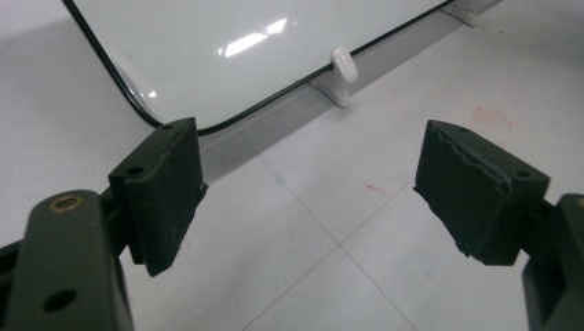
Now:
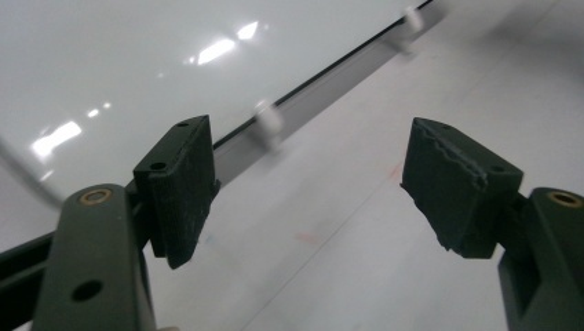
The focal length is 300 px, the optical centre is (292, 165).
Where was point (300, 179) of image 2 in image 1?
[368, 134]
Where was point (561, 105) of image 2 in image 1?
out of view
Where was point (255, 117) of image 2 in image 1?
[332, 64]
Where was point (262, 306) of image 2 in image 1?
[333, 247]
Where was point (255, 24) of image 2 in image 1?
out of view
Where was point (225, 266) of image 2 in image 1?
[295, 207]
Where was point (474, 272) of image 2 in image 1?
hidden
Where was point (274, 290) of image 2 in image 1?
[345, 233]
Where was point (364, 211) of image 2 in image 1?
hidden
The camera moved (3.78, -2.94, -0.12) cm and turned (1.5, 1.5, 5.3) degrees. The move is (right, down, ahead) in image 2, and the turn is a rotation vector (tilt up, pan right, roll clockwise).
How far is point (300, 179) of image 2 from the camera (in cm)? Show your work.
Match in image 1: (368, 134)
Lens distortion: small
Without the rotation = (368, 134) rotated by (-1.5, -1.5, -5.3) degrees = (357, 136)
Disparity in x = 357 − 300 = 57 px
Pixels from centre = 357 − 292 = 65 px
Depth = (focal length × move right − pixels from centre × move ahead) ÷ disparity = (300 × 3.78 − 65 × (-0.12)) ÷ 57 = (1134 − (-7.8)) ÷ 57 = 1141.8 ÷ 57 = 20.0 cm
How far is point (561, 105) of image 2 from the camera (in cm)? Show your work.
Match in image 1: out of view, so can't triangulate
Depth ≈ 25.6 cm
